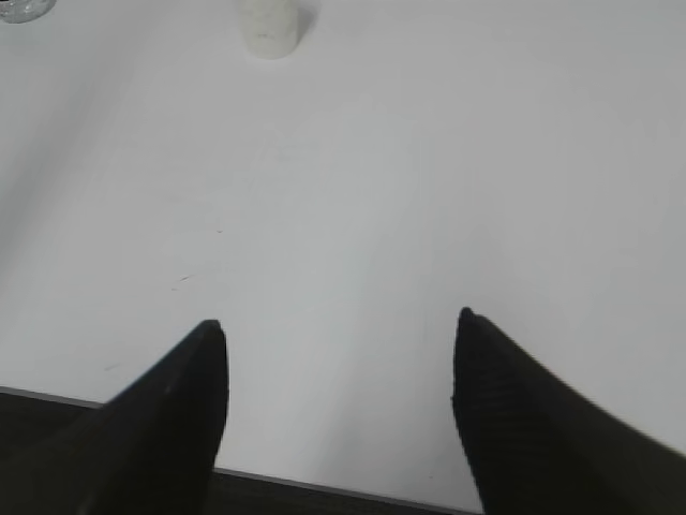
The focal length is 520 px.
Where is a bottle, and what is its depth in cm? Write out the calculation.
Pixel: (268, 20)
Edge pixels: (241, 29), (297, 29)
Span in the image = 297 - 241 = 56 px
Physical span ~ 5.5 cm
Distance from the camera = focal length * physical span / span in the image = 520 * 5.5 / 56 = 51.1 cm
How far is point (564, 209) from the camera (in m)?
0.421
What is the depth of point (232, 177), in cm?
44.5
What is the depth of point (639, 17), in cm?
57.0
